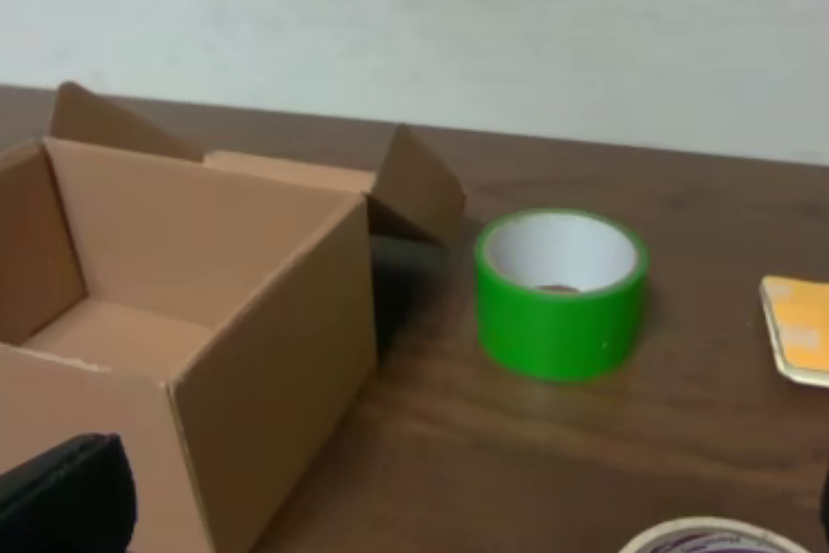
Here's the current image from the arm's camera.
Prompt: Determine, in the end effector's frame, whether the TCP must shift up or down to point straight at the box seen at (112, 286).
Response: down

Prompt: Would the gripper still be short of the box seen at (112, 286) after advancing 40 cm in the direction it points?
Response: no

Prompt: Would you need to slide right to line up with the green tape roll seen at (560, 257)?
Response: yes

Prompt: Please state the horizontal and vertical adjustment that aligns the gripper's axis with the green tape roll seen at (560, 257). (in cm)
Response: right: 4.9 cm and down: 12.3 cm

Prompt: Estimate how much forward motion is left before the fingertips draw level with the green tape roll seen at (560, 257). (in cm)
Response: 30.2 cm

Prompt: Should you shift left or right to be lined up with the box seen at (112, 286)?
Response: left

